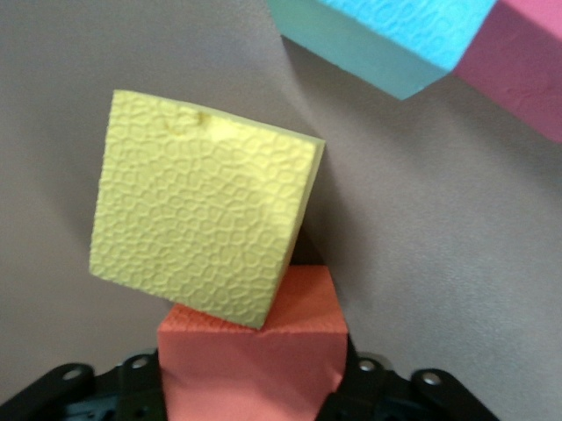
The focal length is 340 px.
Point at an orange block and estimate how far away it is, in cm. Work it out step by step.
Position in the image: (231, 372)
Opposite edges: (158, 343), (346, 343)
Size in pixels = 346 - 158 = 188 px
True size ≈ 6.0 cm
Depth = focal length * true size / size in pixels = 340 * 6.0 / 188 = 10.9 cm
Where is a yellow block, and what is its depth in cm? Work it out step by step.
Position in the image: (205, 188)
Opposite edges: (100, 181), (295, 235)
Size in pixels = sqrt((295 - 100)^2 + (235 - 181)^2) = 202 px
True size ≈ 5.9 cm
Depth = focal length * true size / size in pixels = 340 * 5.9 / 202 = 9.9 cm
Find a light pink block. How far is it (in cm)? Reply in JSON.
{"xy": [512, 61], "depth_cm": 10.0}
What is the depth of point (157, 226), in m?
0.100
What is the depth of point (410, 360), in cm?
16.5
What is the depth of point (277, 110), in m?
0.149
